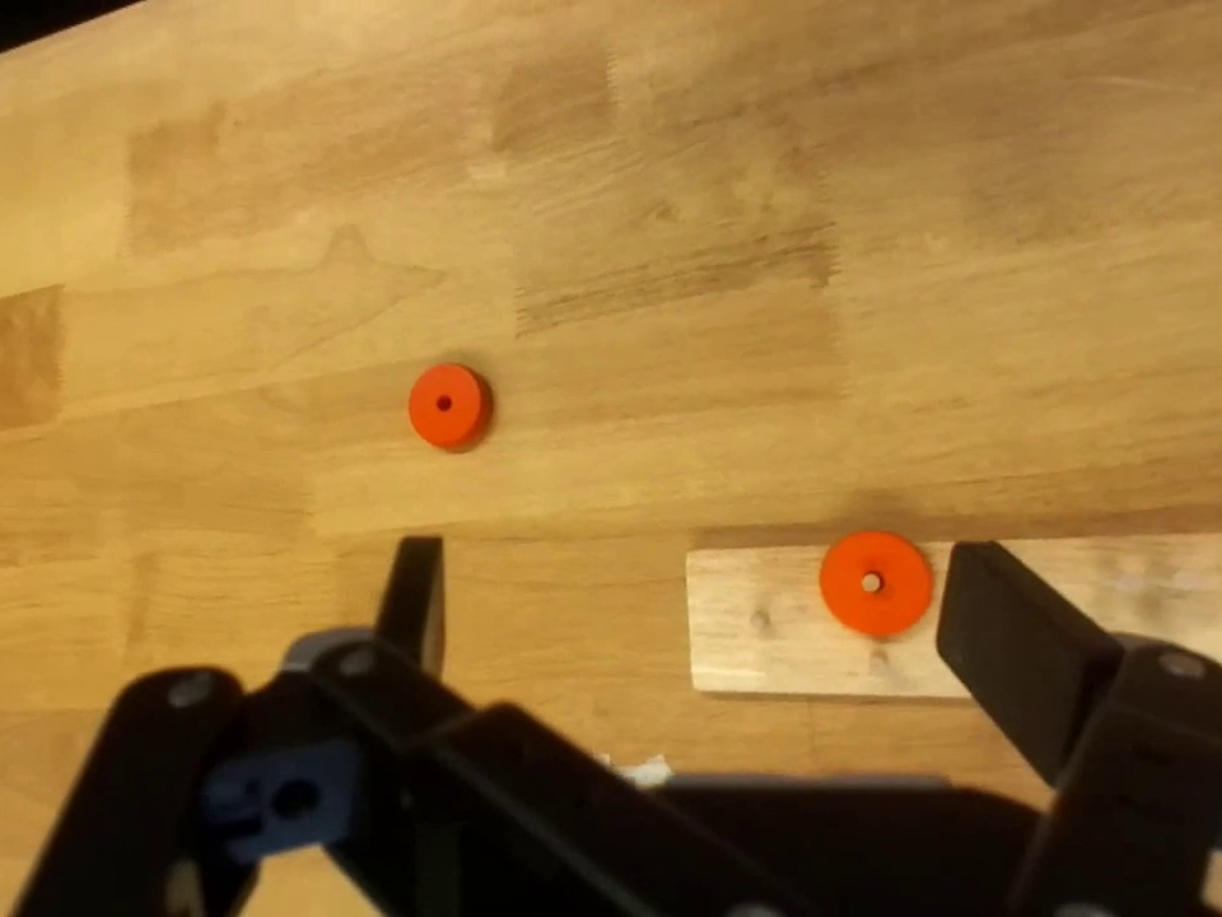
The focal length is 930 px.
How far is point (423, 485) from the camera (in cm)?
42.2
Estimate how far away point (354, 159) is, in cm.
45.1
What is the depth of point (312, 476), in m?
0.44
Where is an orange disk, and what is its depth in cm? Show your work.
Location: (872, 571)
Endpoints: (875, 531), (875, 636)
Span in the image = 636 - 531 = 105 px
True span ≈ 3.7 cm
Depth = focal length * true span / span in the image = 930 * 3.7 / 105 = 32.8 cm
